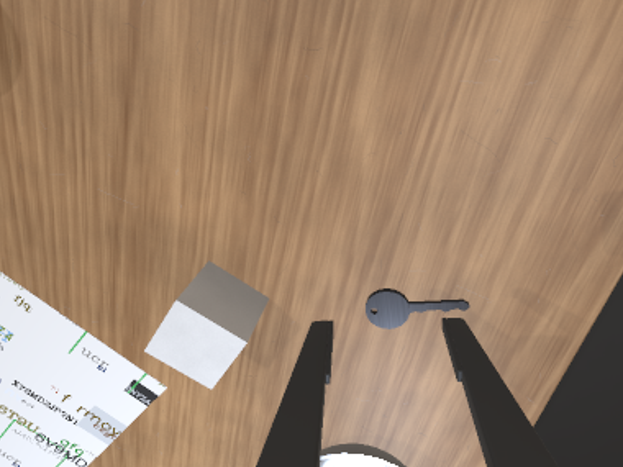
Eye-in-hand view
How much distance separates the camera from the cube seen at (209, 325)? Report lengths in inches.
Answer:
9.4
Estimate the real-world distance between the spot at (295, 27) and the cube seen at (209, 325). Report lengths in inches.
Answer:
5.9
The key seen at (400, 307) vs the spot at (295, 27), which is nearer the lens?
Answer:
spot at (295, 27)
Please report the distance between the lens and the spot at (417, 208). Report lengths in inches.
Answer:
9.2
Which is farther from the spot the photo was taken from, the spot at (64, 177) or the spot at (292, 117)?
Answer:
spot at (64, 177)
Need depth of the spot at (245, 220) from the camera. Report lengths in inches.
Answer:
10.1
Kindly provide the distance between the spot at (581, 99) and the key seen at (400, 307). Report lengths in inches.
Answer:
5.5
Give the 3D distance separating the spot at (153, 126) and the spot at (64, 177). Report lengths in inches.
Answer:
2.5
